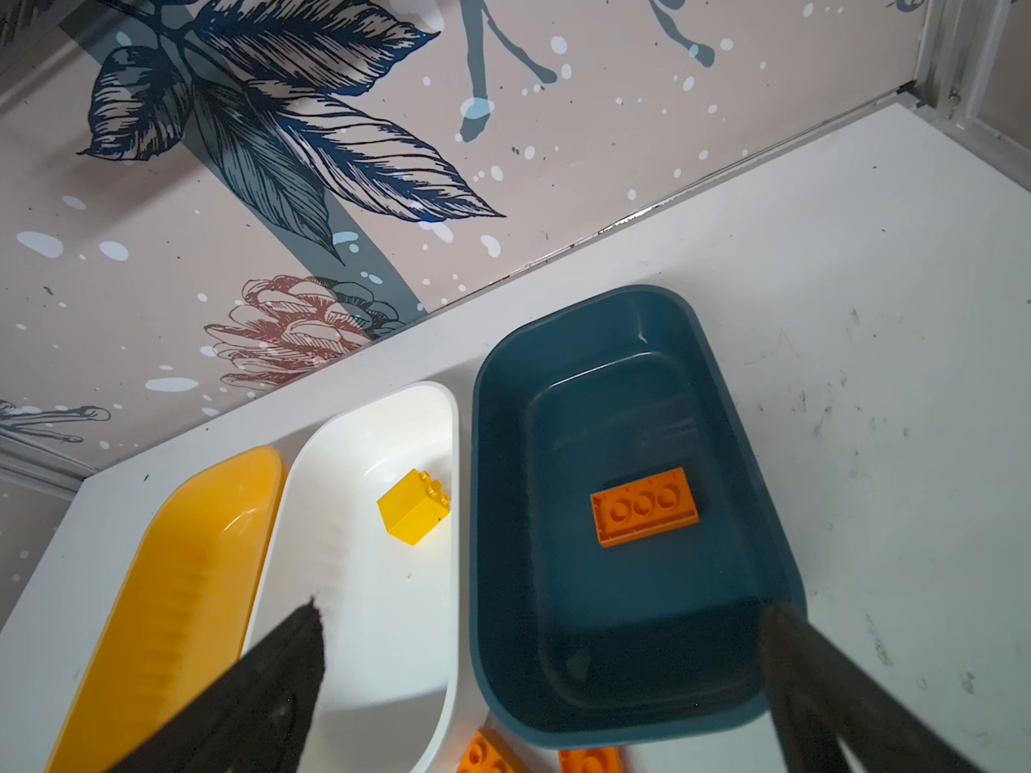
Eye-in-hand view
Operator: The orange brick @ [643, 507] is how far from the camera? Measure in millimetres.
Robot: 286 millimetres
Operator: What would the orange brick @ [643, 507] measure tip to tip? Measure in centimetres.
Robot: 6 centimetres
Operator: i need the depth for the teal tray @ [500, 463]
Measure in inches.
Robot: 12 inches
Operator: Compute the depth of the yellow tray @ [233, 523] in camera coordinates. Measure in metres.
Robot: 0.45 metres
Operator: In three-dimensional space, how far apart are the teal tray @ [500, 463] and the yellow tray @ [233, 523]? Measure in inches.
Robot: 13 inches
